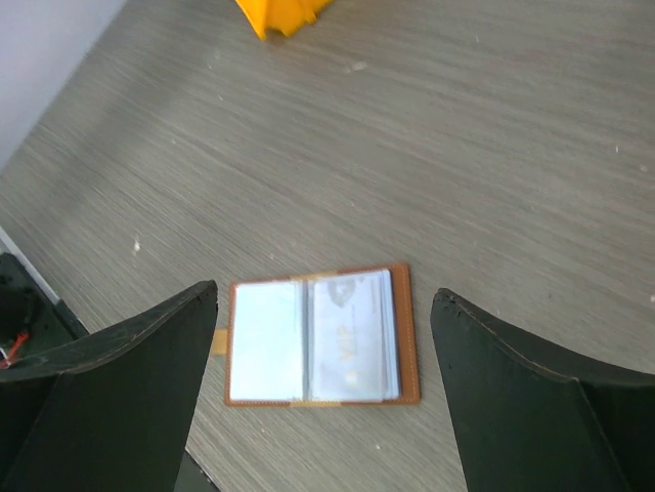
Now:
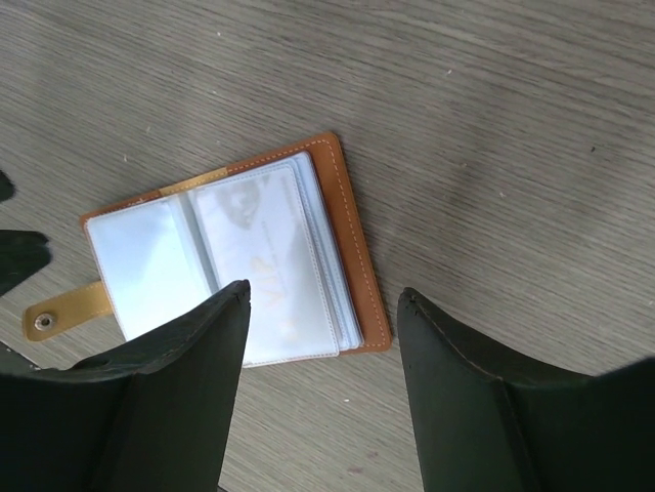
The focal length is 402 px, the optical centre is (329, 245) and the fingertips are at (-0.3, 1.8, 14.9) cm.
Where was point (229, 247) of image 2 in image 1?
[327, 316]
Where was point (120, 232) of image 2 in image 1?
[256, 296]
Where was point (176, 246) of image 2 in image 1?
[290, 313]
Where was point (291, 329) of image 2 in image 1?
[353, 378]
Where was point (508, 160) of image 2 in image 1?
[502, 294]
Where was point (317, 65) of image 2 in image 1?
[403, 229]
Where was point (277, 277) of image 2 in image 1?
[352, 340]
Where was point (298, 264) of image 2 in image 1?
[369, 335]
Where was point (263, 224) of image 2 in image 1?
[352, 306]
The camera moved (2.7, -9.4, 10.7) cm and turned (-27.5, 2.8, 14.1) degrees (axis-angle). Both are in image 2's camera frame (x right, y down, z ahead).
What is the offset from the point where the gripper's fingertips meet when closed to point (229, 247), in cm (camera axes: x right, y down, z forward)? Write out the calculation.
In image 1: (327, 316)
Lens distortion: small
With the camera's turn undone = (327, 316) rotated by (27.5, -2.8, -14.1) degrees = (300, 121)
Disparity in y = 121 - 247 = -126 px
Pixels from centre = 121 - 245 = -124 px
Depth = (focal length · move down - pixels from centre · move ahead) / disparity = (402 · (-9.4) - (-124) · 10.7) / (-126) = (-3778.8 - (-1326.8)) / (-126) = -2452 / (-126) = 19.5 cm
Right of the camera = (x - centre x) · depth / focal length = (229 - 329) · 19.5 / 402 = -4.9 cm
Down from the camera = (y - centre y) · depth / focal length = (247 - 245) · 19.5 / 402 = 0.1 cm
From the fingertips = (right, down, depth) - fingertips = (-4.9, 0.1, 19.5) - (-0.3, 1.8, 14.9) = (-4.6, -1.7, 4.6) cm
Would closing now pinch that exact spot? no
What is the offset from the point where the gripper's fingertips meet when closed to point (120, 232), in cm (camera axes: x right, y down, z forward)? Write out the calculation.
In image 1: (256, 296)
Lens distortion: small
With the camera's turn undone = (256, 296) rotated by (27.5, -2.8, -14.1) degrees = (222, 119)
Disparity in y = 119 - 232 = -113 px
Pixels from centre = 119 - 245 = -126 px
Depth = (focal length · move down - pixels from centre · move ahead) / disparity = (402 · (-9.4) - (-126) · 10.7) / (-113) = (-3778.8 - (-1348.2)) / (-113) = -2430.6 / (-113) = 21.5 cm
Right of the camera = (x - centre x) · depth / focal length = (120 - 329) · 21.5 / 402 = -11.2 cm
Down from the camera = (y - centre y) · depth / focal length = (232 - 245) · 21.5 / 402 = -0.7 cm
From the fingertips = (right, down, depth) - fingertips = (-11.2, -0.7, 21.5) - (-0.3, 1.8, 14.9) = (-10.9, -2.5, 6.6) cm
Would closing now pinch that exact spot? no
